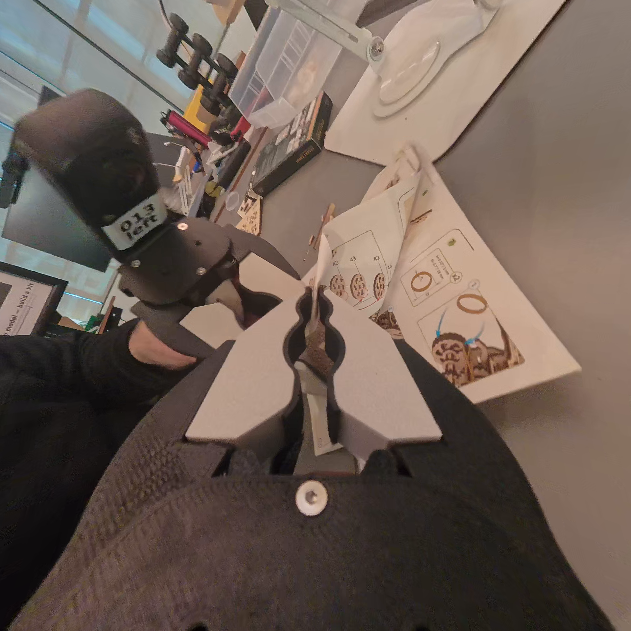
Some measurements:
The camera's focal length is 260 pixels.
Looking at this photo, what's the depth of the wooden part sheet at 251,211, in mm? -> 497
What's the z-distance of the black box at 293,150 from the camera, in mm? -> 378
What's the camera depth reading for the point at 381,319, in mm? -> 176
